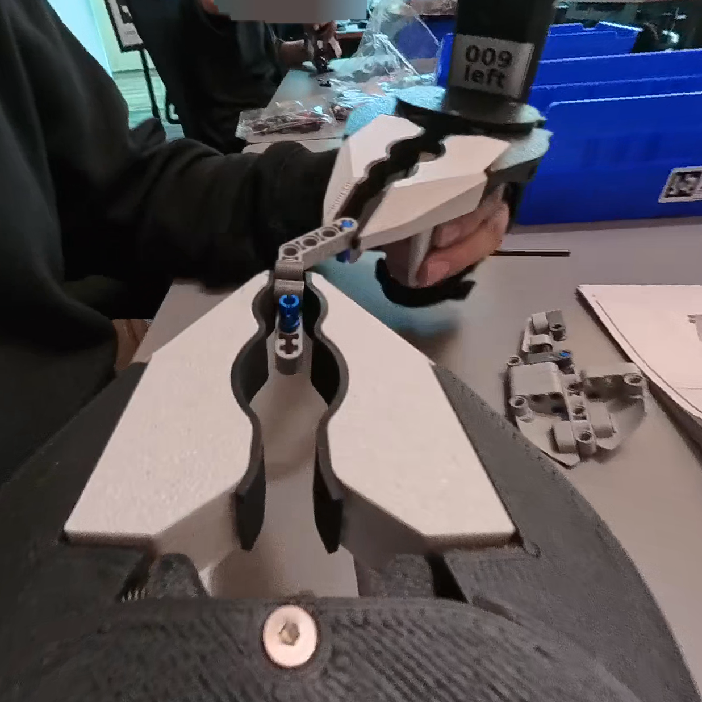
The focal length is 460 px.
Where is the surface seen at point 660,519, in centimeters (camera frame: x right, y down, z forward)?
(11.7, 6.5, 20.5)

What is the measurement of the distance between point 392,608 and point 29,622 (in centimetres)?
4.3

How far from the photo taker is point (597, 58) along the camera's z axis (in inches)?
20.39

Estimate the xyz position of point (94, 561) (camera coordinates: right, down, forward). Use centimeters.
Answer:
(-3.4, 2.8, 5.8)

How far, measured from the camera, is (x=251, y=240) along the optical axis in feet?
1.078

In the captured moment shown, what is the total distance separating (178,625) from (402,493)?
3.5 centimetres

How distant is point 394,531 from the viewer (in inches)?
2.72

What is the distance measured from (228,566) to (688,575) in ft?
0.547

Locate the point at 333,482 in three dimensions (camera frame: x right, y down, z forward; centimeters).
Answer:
(-0.4, 2.0, 7.3)

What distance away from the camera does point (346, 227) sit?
15.3 cm

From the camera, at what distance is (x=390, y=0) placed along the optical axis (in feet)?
2.587

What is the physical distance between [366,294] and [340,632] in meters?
0.291

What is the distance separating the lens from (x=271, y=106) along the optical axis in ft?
3.003

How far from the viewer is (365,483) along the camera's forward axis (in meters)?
0.073

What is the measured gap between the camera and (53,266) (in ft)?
0.849

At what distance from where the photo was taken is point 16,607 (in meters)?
0.053
